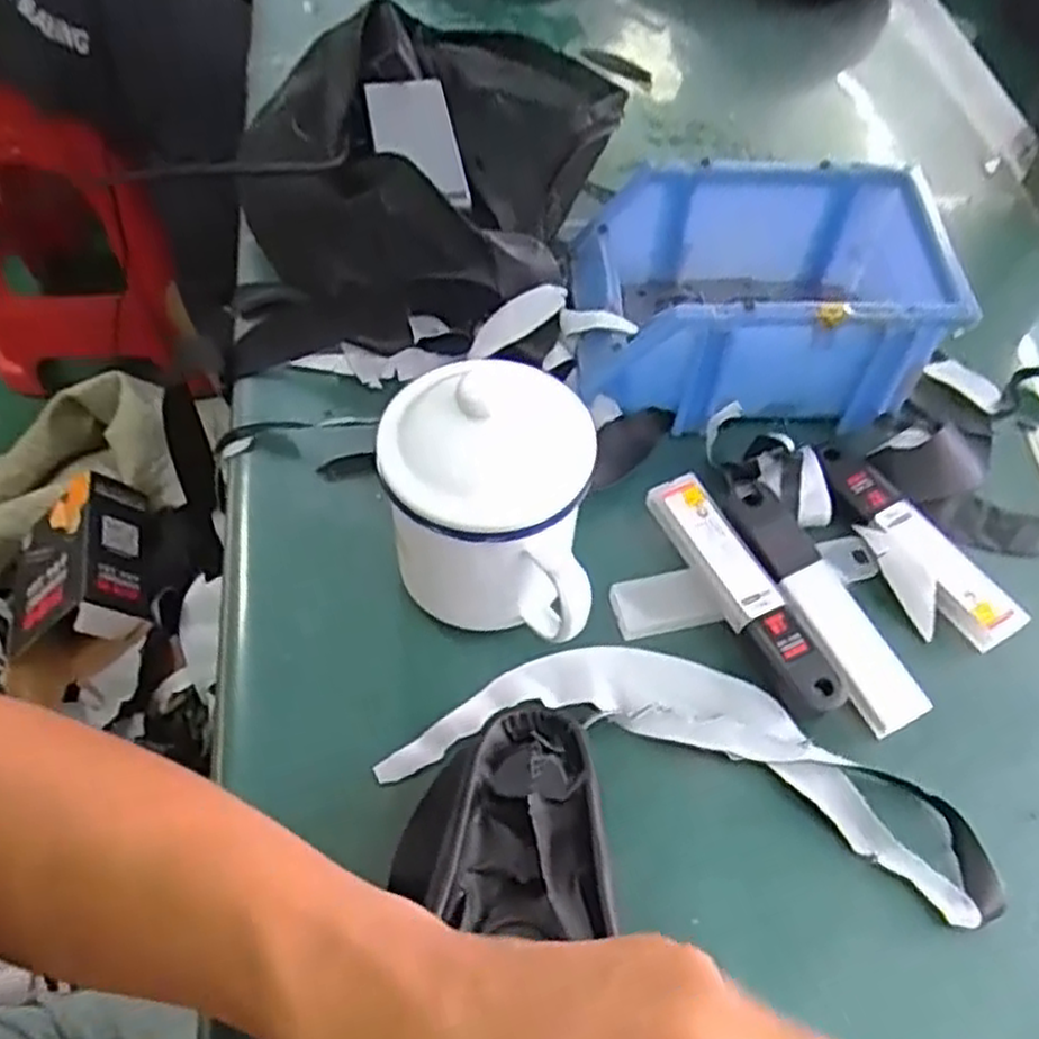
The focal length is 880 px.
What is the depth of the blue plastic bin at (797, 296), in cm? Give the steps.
Edge pixels: (569, 296), (976, 299)
True size ≈ 21.0 cm
Size in pixels = √((976 - 569)² + (299 - 296)²) = 407 px
Distance from the camera = focal length · true size / size in pixels = 880 · 21.0 / 407 = 45.4 cm
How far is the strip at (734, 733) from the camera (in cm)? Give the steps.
Edge pixels: (391, 753), (1001, 906)
True size ≈ 25.7 cm
Size in pixels = √((1001 - 391)² + (906 - 753)²) = 629 px
Distance from the camera = focal length · true size / size in pixels = 880 · 25.7 / 629 = 36.0 cm
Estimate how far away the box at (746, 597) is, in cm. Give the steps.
Edge pixels: (666, 482), (828, 714)
True size ≈ 12.6 cm
Size in pixels = √((828 - 666)² + (714 - 482)²) = 283 px
Distance from the camera = focal length · true size / size in pixels = 880 · 12.6 / 283 = 39.2 cm
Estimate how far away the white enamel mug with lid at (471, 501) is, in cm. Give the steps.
Edge pixels: (485, 359), (485, 633)
True size ≈ 11.2 cm
Size in pixels = 633 - 359 = 274 px
Distance from the camera = focal length · true size / size in pixels = 880 · 11.2 / 274 = 36.0 cm
